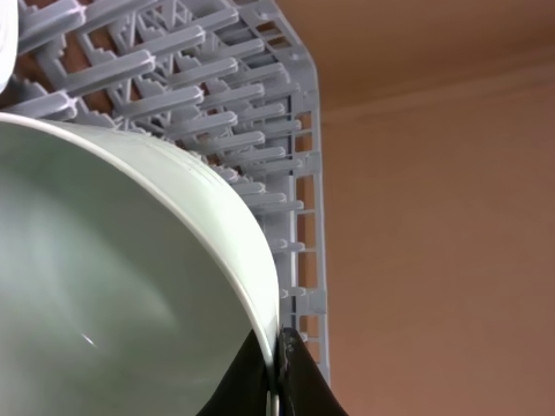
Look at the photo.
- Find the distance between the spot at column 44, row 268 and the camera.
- 13.7 centimeters
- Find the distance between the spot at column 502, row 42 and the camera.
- 56.2 centimeters
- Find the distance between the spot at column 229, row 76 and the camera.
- 47.6 centimeters
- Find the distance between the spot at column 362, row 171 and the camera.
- 70.2 centimeters
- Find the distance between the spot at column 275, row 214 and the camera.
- 52.1 centimeters
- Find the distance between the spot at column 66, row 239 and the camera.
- 13.7 centimeters
